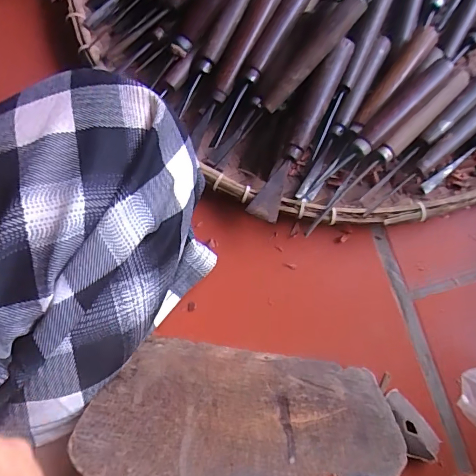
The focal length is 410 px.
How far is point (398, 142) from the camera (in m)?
0.344
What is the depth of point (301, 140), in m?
0.331
